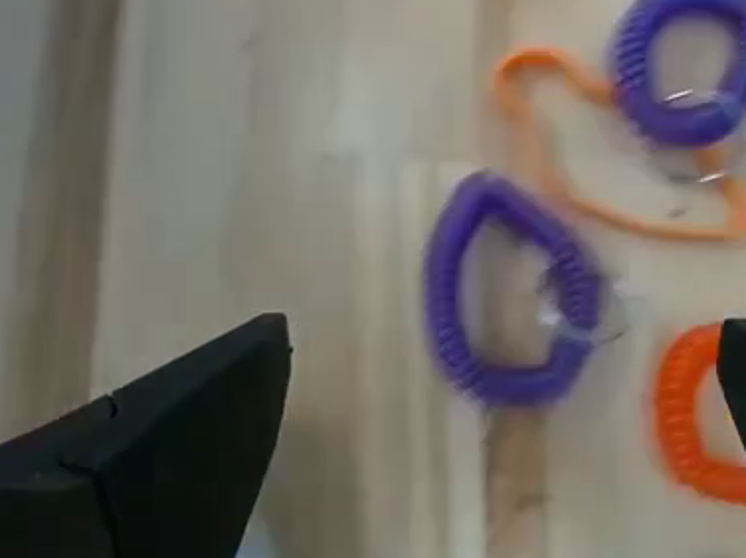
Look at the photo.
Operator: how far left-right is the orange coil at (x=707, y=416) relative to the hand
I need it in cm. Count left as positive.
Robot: -5.7
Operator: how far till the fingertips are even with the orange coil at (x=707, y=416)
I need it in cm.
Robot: 4.1
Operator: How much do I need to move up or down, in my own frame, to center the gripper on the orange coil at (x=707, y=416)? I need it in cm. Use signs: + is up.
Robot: -4.1
